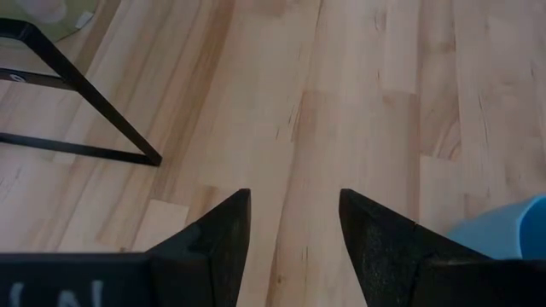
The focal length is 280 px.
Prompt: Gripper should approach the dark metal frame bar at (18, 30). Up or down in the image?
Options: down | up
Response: up

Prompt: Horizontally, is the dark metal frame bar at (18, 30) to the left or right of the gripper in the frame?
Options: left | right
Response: left

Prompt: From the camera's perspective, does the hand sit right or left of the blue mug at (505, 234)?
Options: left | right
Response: left

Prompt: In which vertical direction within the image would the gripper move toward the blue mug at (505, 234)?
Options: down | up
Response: down

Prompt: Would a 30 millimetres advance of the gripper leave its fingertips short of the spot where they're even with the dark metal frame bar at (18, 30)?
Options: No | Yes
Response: Yes

